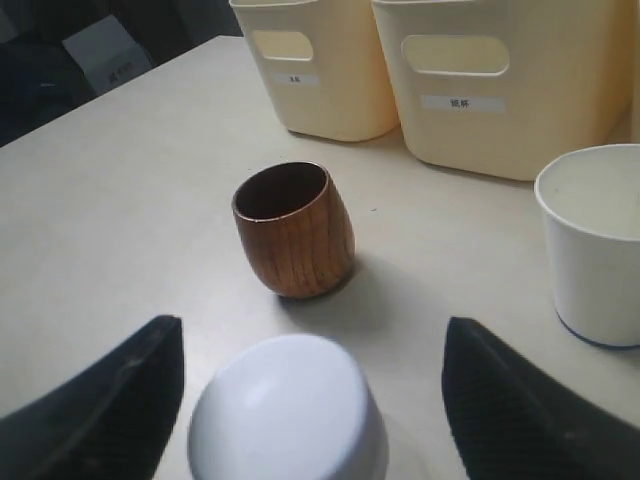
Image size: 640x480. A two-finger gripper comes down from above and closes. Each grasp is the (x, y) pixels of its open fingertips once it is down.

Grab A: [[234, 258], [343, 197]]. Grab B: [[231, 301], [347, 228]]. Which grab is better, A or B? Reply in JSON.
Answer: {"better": "A", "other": "slips"}

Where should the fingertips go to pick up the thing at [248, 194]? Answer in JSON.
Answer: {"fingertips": [[230, 249], [355, 201]]}

